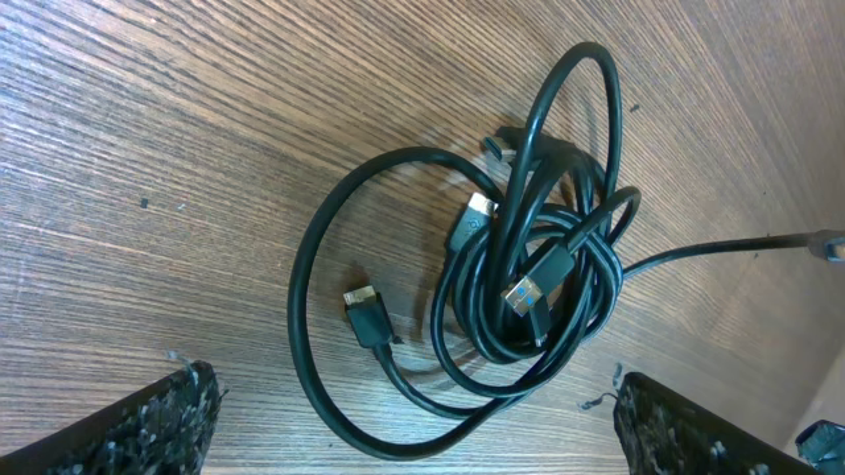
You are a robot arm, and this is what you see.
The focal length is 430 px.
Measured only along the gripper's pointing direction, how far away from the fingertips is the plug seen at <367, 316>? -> Around 67 millimetres
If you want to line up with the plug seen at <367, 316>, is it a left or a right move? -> Left
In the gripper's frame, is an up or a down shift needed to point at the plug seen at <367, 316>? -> Down
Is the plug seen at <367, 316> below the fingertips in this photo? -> No
